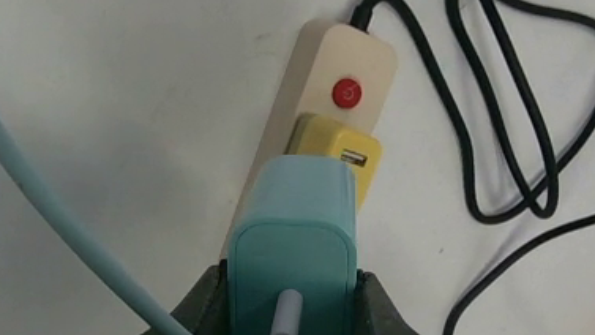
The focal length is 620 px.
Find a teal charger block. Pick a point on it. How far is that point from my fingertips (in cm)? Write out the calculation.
Where the fingertips would meet: pixel (299, 283), depth ≈ 14.9 cm
Teal charger block: pixel (292, 236), depth ≈ 13.5 cm
Forward = object depth - fingertip depth = 13.5 - 14.9 = -1.4 cm
Right of the fingertips ≈ -0.1 cm
Down from the fingertips ≈ -1.2 cm
Total distance = sqrt(forward^2 + right^2 + down^2) = sqrt((-1.4)^2 + (-0.1)^2 + (-1.2)^2) = 1.8 cm
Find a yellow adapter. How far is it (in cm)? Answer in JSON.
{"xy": [321, 135], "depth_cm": 28.7}
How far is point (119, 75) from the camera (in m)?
0.28
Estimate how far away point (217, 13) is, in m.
0.29
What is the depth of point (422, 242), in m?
0.42
